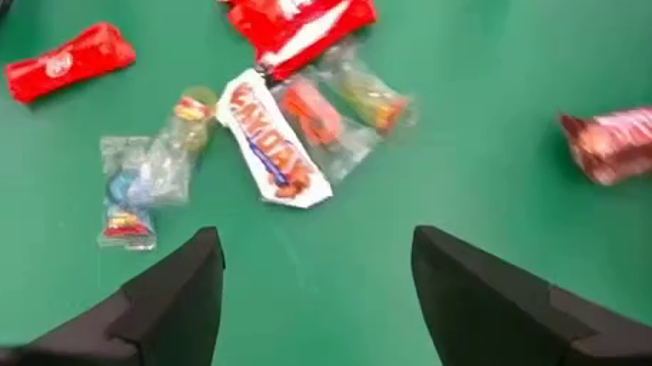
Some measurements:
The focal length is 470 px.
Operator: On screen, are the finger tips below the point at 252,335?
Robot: No.
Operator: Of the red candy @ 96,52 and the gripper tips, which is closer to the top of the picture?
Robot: The red candy @ 96,52.
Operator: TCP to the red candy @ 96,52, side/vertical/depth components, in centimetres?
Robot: Left 13.0 centimetres / up 2.5 centimetres / forward 23.1 centimetres.
